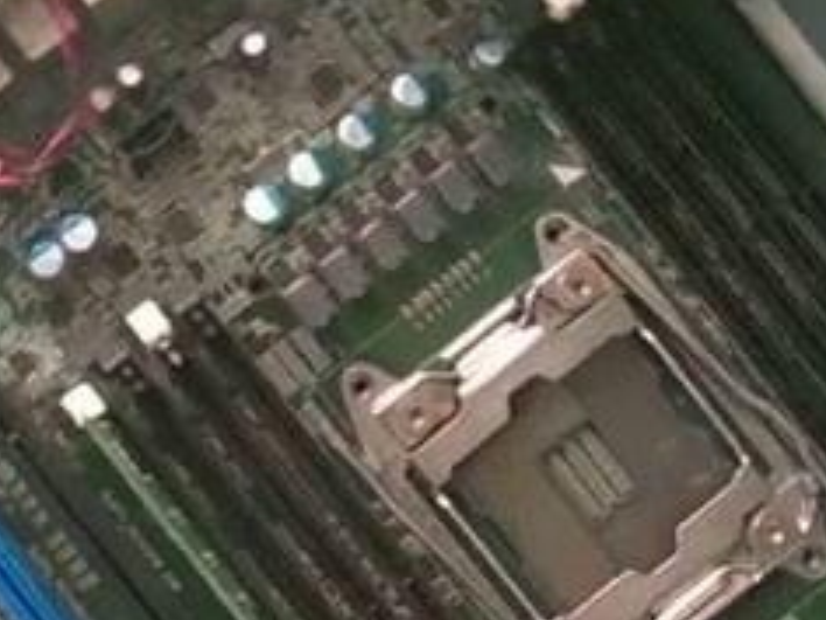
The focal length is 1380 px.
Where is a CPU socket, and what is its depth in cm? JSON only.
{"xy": [586, 457], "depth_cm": 31.3}
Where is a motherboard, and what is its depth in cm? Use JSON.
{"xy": [439, 478], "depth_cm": 30.6}
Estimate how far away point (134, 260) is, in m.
0.314
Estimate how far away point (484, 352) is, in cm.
30.9
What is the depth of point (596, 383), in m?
0.311
